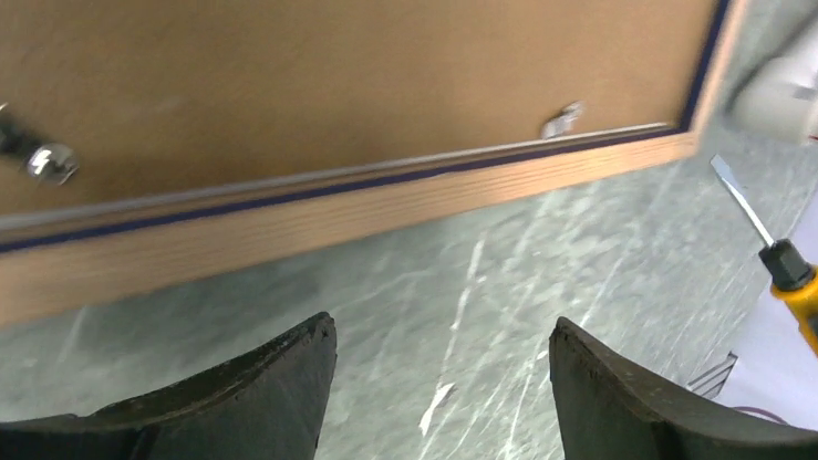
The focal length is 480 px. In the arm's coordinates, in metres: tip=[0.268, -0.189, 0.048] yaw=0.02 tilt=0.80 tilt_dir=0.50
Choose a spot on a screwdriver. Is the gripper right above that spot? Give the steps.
Screwdriver: pixel (799, 281)
Spot straight below the gripper: (371, 273)
Gap right in the image ≈ 0.126 m
Gap up in the image ≈ -0.007 m
Image right, in the arm's axes = (cos(yaw), sin(yaw)) = (cos(0.02), sin(0.02)) = (1.000, 0.020)
Image up, in the arm's axes = (-sin(yaw), cos(yaw)) = (-0.020, 1.000)
Move = gap right × image right + gap up × image up = 0.126 × (1.000, 0.020) + (-0.007) × (-0.020, 1.000) = (0.126, -0.004) m
Goal = tip + move = (0.268, -0.189) + (0.126, -0.004) = (0.394, -0.193) m
Distance to move = √(0.126² + (-0.004)²) = 0.126 m
Lined up (within 0.02 m)? 0.126 ≥ 0.02, so no
